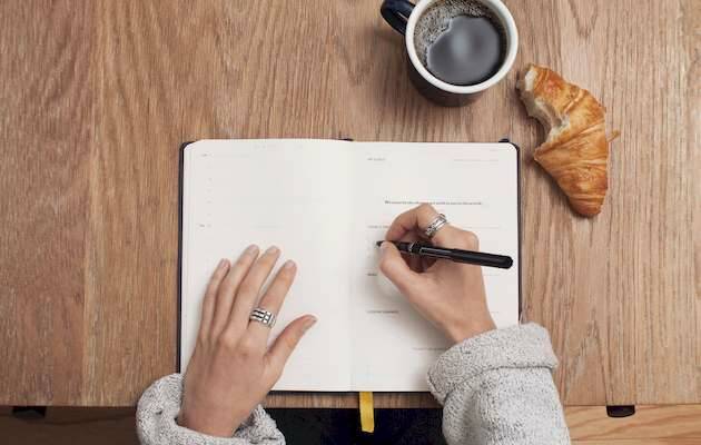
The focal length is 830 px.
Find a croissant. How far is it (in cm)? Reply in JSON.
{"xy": [569, 137], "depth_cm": 70.8}
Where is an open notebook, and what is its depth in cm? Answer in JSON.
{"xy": [343, 243], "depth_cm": 72.7}
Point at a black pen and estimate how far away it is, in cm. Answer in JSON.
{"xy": [453, 254], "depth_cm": 68.1}
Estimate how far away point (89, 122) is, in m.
0.74
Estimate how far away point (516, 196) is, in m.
0.73
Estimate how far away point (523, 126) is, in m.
0.74
